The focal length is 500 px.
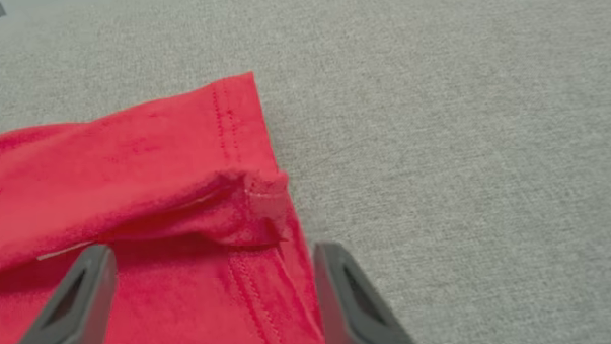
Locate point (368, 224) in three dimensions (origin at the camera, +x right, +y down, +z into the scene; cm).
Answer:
(2.2, 2.0, 19.2)

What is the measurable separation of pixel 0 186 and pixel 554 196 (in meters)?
0.213

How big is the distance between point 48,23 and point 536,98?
302 mm

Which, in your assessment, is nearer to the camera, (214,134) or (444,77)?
(214,134)

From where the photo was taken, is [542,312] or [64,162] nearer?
[542,312]

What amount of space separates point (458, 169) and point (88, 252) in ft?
0.511

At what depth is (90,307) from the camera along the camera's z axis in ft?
0.268

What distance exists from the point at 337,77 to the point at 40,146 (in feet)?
0.473

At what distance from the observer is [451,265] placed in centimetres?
18.1

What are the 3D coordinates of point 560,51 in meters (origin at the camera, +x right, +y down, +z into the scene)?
(0.119, -0.056, 0.272)

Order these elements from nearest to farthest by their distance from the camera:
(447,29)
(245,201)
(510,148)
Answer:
(245,201), (510,148), (447,29)

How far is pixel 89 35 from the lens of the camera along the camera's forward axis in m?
0.309

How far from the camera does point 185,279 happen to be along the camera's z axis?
0.545 ft

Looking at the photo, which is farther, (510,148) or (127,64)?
(127,64)

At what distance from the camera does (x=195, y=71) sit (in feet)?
0.876

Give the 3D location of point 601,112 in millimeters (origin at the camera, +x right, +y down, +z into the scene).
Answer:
(120, -24, 238)

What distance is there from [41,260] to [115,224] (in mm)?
33

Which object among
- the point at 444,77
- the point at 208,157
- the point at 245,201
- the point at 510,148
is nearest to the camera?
the point at 245,201

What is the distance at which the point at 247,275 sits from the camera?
0.544ft

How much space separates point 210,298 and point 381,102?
0.414 ft

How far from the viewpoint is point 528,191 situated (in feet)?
0.671

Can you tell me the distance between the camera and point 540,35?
284 millimetres

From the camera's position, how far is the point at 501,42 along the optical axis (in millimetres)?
279
